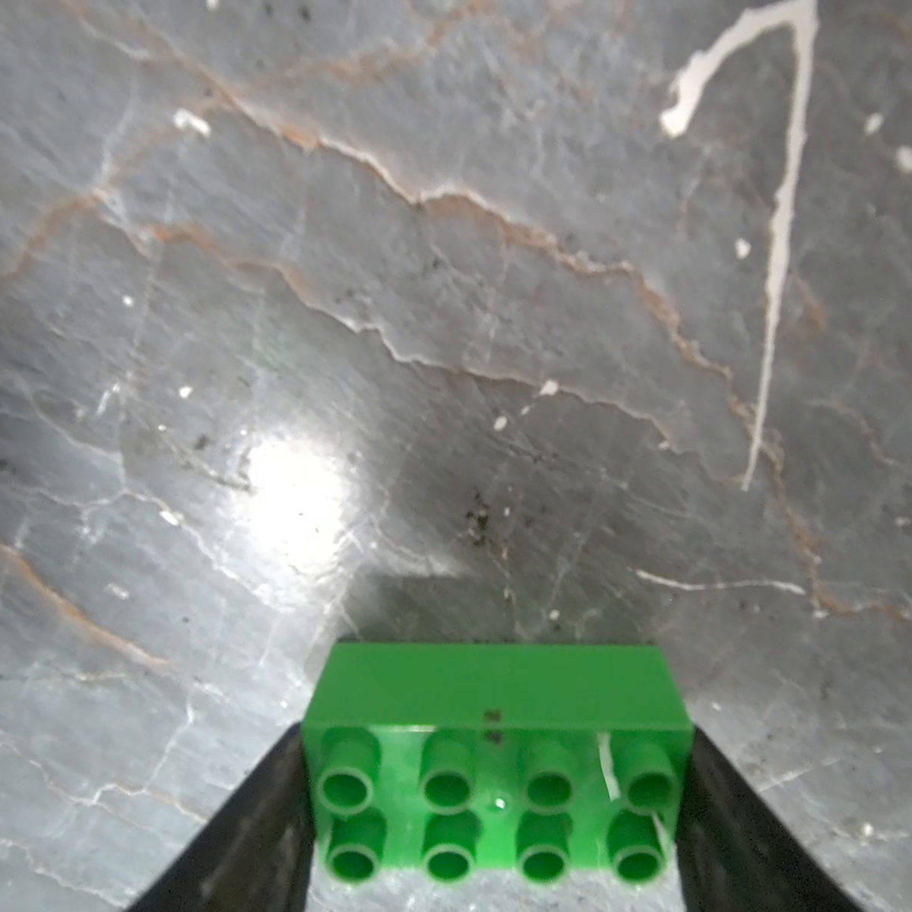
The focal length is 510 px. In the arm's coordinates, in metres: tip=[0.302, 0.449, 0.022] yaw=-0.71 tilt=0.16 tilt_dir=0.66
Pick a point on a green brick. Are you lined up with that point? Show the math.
Green brick: pixel (469, 748)
Where the gripper would land: (506, 749)
Gap right in the image ≈ -0.006 m
Gap up in the image ≈ 0.011 m
Image right, in the arm's axes = (cos(yaw), sin(yaw)) = (cos(-0.71), sin(-0.71)) = (0.758, -0.652)
Image up, in the arm's axes = (-sin(yaw), cos(yaw)) = (0.652, 0.758)
Move = gap right × image right + gap up × image up = -0.006 × (0.758, -0.652) + 0.011 × (0.652, 0.758) = (0.003, 0.012) m
Target = tip + move = (0.302, 0.449) + (0.003, 0.012) = (0.305, 0.461) m
Distance to move = √(0.003² + 0.012²) = 0.012 m
Lined up (within 0.02 m)? 0.012 < 0.02, so yes
